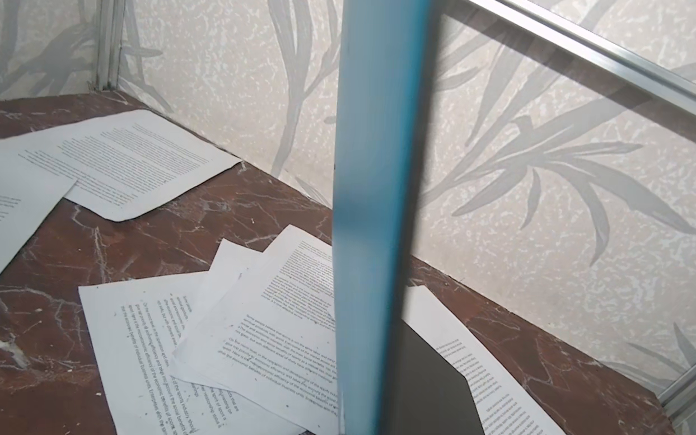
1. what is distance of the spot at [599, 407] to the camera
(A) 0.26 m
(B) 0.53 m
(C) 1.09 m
B
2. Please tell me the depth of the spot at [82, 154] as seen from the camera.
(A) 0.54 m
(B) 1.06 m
A
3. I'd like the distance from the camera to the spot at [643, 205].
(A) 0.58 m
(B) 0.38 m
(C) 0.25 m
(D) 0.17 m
A
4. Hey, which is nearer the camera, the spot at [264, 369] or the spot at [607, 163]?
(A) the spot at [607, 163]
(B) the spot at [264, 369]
B
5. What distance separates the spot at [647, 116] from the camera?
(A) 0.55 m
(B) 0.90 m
A
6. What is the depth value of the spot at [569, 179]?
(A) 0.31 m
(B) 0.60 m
B
